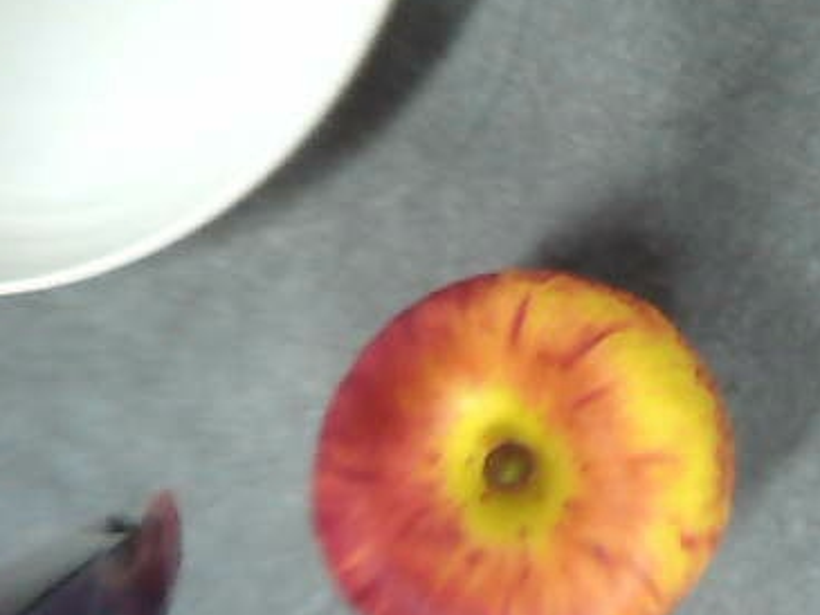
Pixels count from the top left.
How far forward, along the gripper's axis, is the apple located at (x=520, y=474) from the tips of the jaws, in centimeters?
2.1 centimeters more.
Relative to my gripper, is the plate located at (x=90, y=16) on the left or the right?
The answer is left.
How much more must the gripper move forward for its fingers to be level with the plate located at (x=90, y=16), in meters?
Estimated 0.124 meters.
